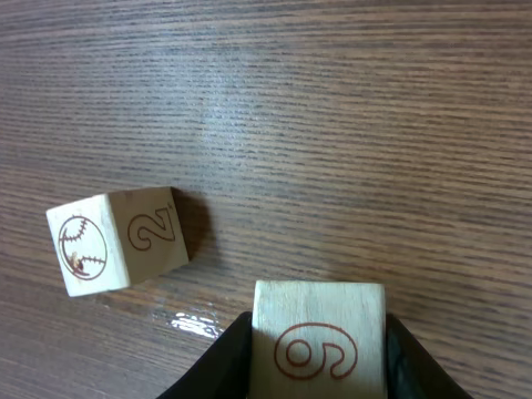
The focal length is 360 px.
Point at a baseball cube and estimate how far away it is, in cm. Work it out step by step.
Pixel: (116, 232)
Edges: (106, 193), (130, 284)
Size in the image = sqrt((130 - 106)^2 + (284 - 193)^2) = 94 px
Actual size: about 2.9 cm
Distance from the camera = focal length * actual size / size in the image = 360 * 2.9 / 94 = 11.1 cm
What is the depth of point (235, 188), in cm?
13.0
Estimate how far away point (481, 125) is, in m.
0.104
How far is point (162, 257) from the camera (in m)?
0.125
